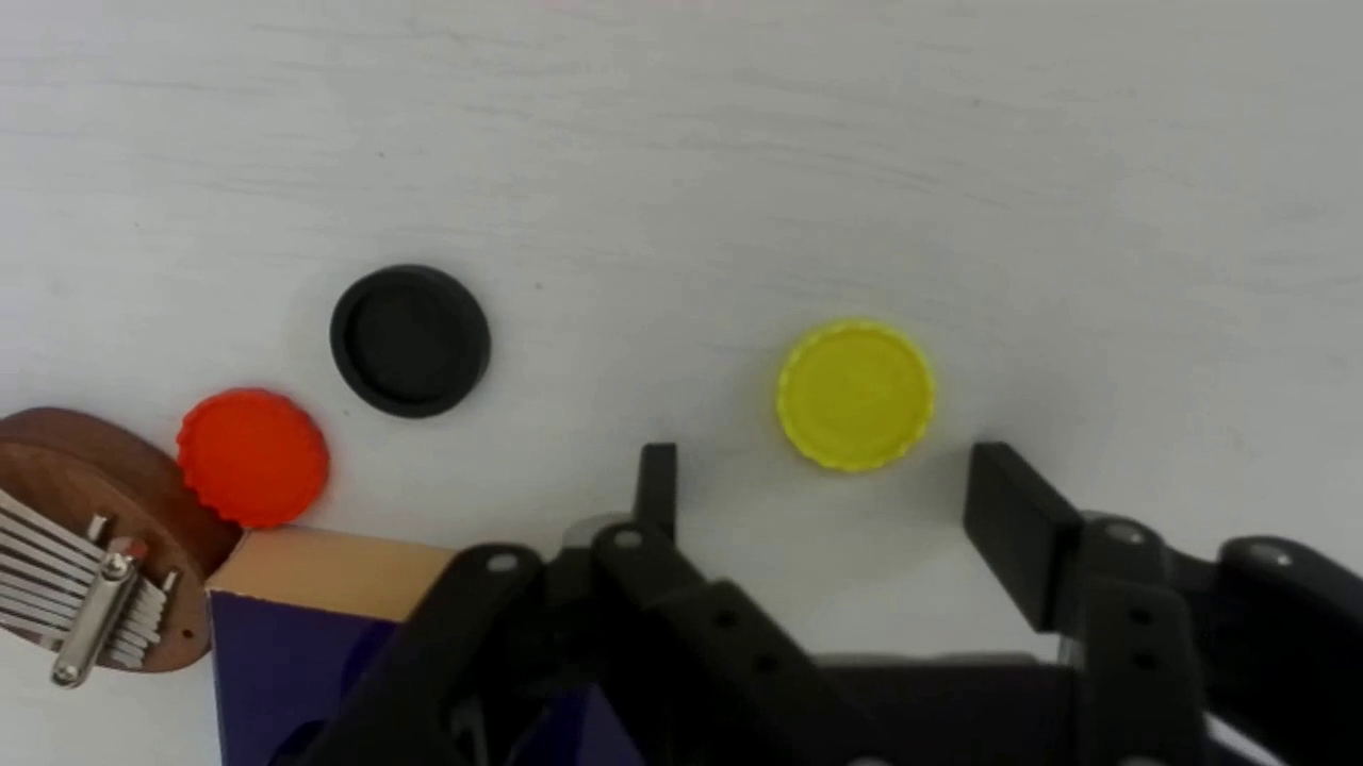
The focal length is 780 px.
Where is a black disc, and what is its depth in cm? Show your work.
Position in the image: (409, 322)
Edges: (354, 284), (466, 395)
Apparent size = √((466 − 354)² + (395 − 284)²) = 158 px
True size ≈ 3.2 cm
Depth = focal length × true size ÷ apparent size = 780 × 3.2 ÷ 158 = 15.8 cm
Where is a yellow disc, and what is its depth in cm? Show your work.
Position in the image: (854, 389)
Edges: (799, 450), (909, 340)
Apparent size = √((909 − 799)² + (450 − 340)²) = 156 px
True size ≈ 3.2 cm
Depth = focal length × true size ÷ apparent size = 780 × 3.2 ÷ 156 = 16.0 cm
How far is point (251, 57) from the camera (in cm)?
15.2
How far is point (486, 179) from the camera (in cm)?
15.6
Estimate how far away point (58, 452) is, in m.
0.17
